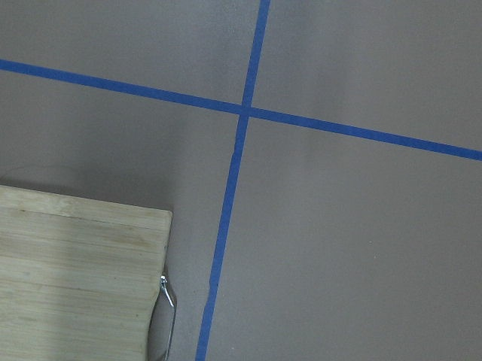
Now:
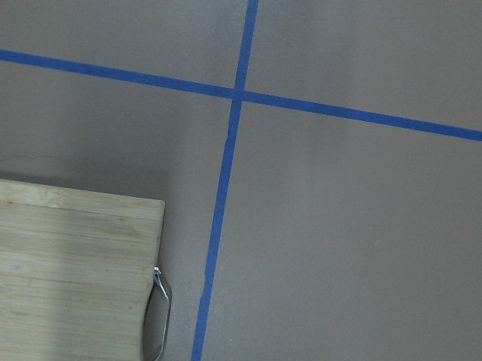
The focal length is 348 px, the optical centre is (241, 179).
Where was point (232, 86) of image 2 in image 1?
[239, 103]
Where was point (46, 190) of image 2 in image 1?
[58, 199]
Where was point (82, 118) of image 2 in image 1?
[94, 130]
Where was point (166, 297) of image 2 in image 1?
[172, 305]
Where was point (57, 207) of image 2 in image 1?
[68, 215]
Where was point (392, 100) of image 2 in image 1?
[391, 119]
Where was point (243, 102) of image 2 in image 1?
[250, 118]
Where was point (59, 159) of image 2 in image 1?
[70, 169]
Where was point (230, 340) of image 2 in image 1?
[232, 348]
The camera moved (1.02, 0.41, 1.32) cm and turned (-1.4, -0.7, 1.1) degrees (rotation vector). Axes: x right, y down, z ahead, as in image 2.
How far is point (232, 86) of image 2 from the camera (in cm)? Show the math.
In image 1: (239, 103)
Lens distortion: small
With the camera's turn undone = (239, 103) rotated by (1.4, 0.7, -1.1) degrees = (242, 94)
Shift in x = 242 - 232 = 10 px
Pixels from centre = 242 - 241 = 1 px
Depth = (focal length * move right - pixels from centre * move ahead) / shift = (348 * 1.02 - 1 * 1.32) / 10 = (354.96 - 1.32) / 10 = 353.64 / 10 = 35.4 cm
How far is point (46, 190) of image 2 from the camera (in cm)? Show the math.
In image 1: (58, 199)
Lens distortion: small
With the camera's turn undone = (58, 199) rotated by (1.4, 0.7, -1.1) degrees = (64, 194)
Shift in x = 64 - 46 = 18 px
Pixels from centre = 64 - 241 = -177 px
Depth = (focal length * move right - pixels from centre * move ahead) / shift = (348 * 1.02 - (-177) * 1.32) / 18 = (354.96 - (-233.64)) / 18 = 588.6 / 18 = 32.7 cm
